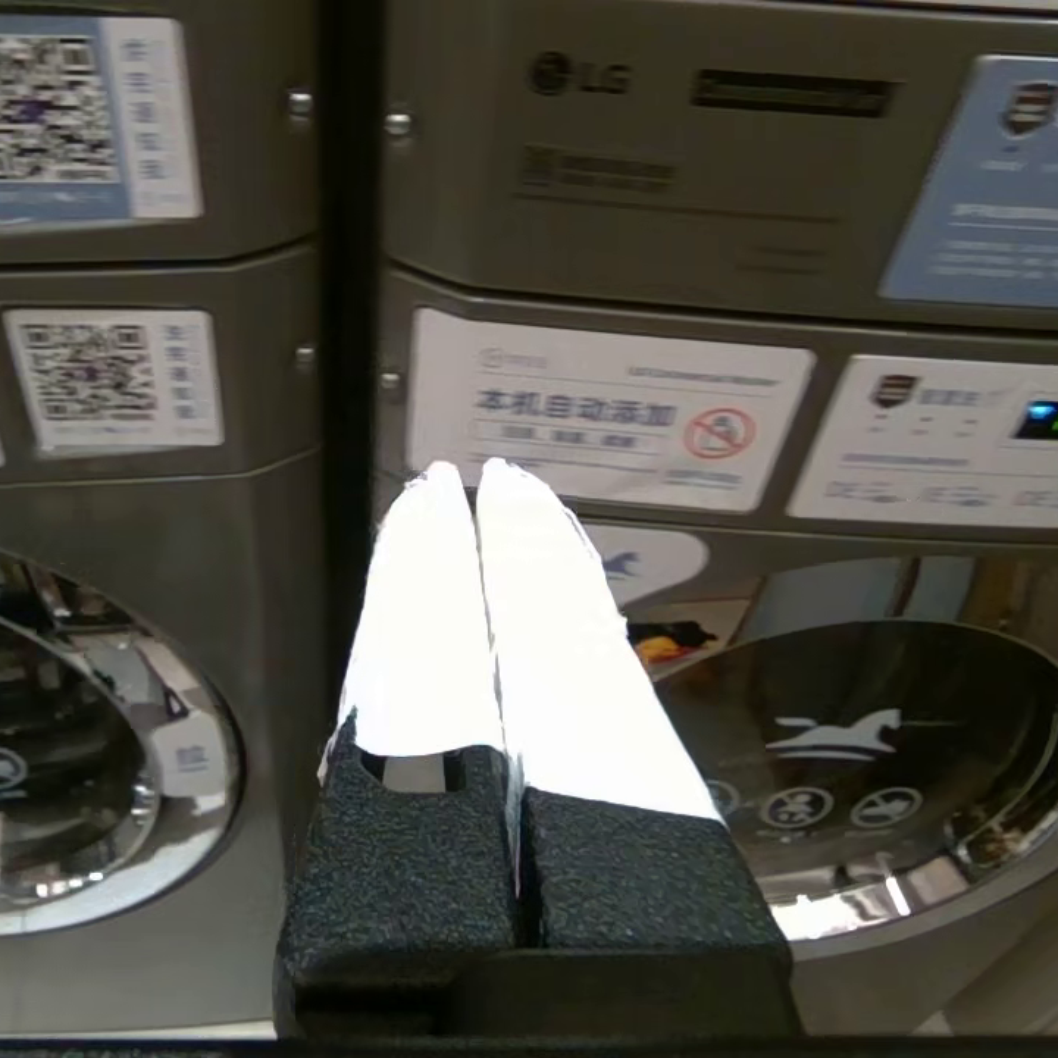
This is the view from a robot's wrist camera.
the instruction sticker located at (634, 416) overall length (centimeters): 19
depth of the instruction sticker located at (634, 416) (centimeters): 50
